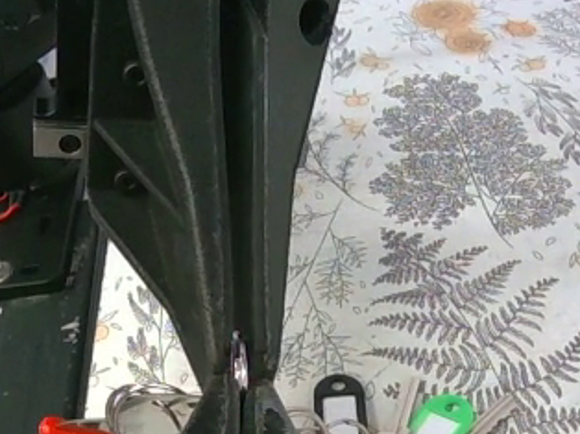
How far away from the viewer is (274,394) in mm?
131

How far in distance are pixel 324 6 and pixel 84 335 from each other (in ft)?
0.771

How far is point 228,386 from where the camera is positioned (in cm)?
13.4

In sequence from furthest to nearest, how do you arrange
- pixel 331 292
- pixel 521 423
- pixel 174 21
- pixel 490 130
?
pixel 490 130 > pixel 331 292 > pixel 521 423 > pixel 174 21

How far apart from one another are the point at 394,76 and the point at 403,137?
0.066m

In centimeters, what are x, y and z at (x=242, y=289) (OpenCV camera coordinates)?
(-1.0, 1.5, 15.0)

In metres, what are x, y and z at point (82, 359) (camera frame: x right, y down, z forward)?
(-0.099, 0.068, 0.335)

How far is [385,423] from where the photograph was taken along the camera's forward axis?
0.975 feet

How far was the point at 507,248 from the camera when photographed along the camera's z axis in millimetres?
366

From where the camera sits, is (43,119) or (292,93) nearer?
(292,93)

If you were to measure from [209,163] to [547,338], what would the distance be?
0.227 m

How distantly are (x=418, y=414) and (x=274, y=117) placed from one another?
17.1 cm

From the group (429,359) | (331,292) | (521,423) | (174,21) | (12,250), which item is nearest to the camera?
(174,21)

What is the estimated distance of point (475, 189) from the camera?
40.0 centimetres

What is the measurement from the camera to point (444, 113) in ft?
1.490

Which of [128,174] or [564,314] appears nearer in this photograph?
[128,174]

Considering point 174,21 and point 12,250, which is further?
point 12,250

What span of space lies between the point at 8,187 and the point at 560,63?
1.143 feet

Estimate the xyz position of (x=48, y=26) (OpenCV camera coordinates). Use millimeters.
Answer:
(-116, -91, 354)

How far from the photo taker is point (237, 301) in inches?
5.94

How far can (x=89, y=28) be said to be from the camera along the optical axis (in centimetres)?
19.0

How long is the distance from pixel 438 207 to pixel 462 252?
3.5cm

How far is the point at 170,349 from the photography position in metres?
0.335
